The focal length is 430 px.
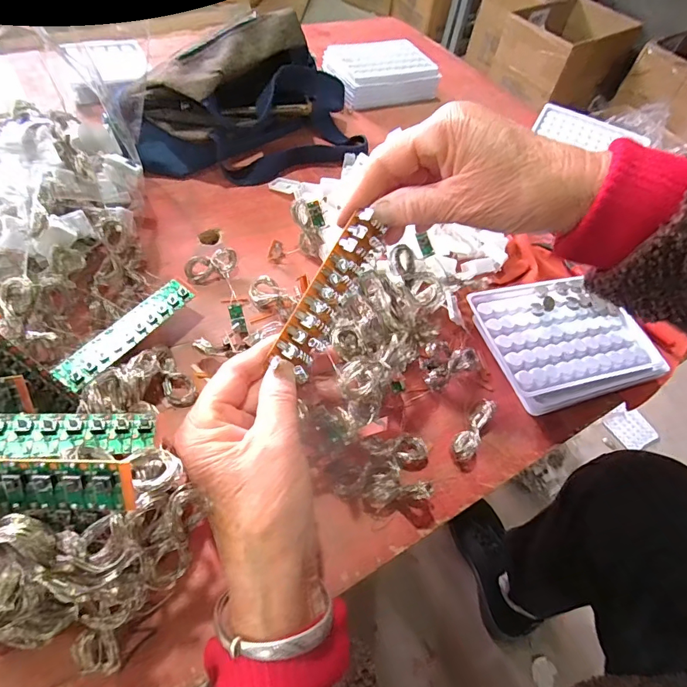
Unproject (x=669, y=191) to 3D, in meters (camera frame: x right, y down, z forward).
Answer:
(0.153, -0.071, 0.203)

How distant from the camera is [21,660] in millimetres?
213

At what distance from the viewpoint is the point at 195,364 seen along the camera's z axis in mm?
319

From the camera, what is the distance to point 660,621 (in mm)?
354

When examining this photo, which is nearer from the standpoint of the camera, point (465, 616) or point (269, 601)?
point (269, 601)

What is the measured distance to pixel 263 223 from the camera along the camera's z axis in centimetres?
41.0

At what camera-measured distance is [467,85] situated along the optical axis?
2.068 ft

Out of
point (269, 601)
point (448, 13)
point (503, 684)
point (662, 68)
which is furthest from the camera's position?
point (448, 13)

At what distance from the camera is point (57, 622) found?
180mm

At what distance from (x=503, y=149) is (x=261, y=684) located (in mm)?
269

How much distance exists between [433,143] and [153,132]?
313 mm

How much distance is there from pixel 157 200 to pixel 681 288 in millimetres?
411

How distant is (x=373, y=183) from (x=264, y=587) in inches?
8.46

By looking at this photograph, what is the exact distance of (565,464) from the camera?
0.801m

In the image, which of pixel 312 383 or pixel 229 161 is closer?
pixel 312 383

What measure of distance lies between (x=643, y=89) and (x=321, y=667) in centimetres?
193.6

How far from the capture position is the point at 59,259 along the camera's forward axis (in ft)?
0.967

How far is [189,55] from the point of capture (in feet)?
1.336

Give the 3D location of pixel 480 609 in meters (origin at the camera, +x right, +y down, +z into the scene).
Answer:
(0.226, 0.439, 0.716)

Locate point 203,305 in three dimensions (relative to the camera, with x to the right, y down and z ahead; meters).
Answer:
(-0.113, -0.030, 0.348)

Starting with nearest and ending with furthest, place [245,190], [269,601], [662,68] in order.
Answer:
1. [269,601]
2. [245,190]
3. [662,68]

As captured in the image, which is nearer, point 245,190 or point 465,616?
point 245,190

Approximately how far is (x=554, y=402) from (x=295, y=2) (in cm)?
270.5
